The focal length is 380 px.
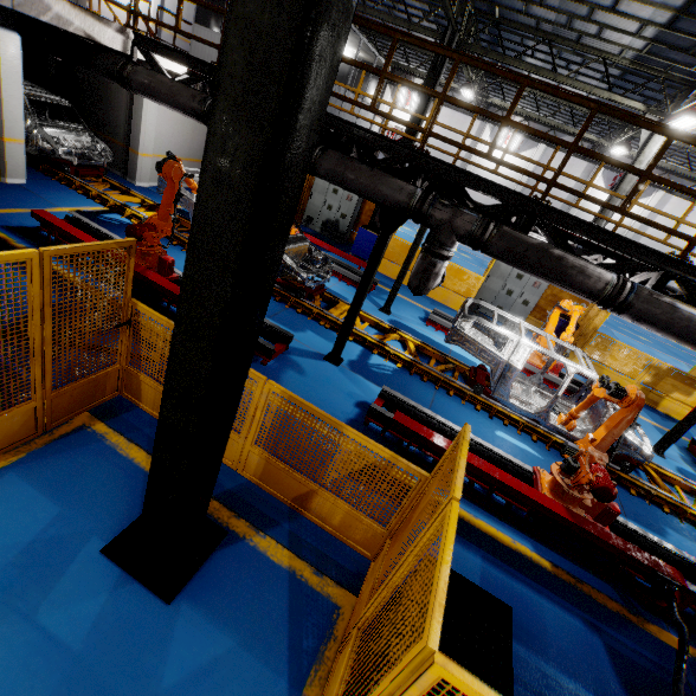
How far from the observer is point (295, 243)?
31.4ft

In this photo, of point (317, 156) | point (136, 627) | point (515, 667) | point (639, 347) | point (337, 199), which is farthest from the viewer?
point (639, 347)

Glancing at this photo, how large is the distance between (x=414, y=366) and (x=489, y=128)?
25.6 meters

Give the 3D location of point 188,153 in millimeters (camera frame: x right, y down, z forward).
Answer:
(-6034, -7402, 14164)

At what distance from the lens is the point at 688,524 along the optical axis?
7.63 m

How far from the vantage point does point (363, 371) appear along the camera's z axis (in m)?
8.05

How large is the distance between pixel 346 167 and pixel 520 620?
6.57m

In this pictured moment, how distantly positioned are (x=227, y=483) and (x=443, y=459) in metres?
2.66

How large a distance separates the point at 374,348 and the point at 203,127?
11624 mm

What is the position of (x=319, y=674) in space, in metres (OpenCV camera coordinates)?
(-0.26, 2.90, 3.43)

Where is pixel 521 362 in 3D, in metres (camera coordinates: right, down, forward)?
(3.49, 0.28, 7.65)

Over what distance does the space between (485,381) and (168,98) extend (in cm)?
888

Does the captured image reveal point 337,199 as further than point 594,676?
Yes

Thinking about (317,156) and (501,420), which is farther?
(501,420)

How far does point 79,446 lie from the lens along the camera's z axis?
4364mm

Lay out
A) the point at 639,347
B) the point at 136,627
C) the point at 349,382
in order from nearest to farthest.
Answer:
the point at 136,627
the point at 349,382
the point at 639,347

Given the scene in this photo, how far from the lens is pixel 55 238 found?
7578mm

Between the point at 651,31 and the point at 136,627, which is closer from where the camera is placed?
the point at 136,627

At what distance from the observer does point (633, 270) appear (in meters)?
5.51

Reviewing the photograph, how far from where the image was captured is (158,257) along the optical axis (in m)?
7.40

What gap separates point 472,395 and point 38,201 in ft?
37.4

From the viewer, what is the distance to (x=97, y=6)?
53.3ft

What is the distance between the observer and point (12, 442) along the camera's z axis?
4053 millimetres
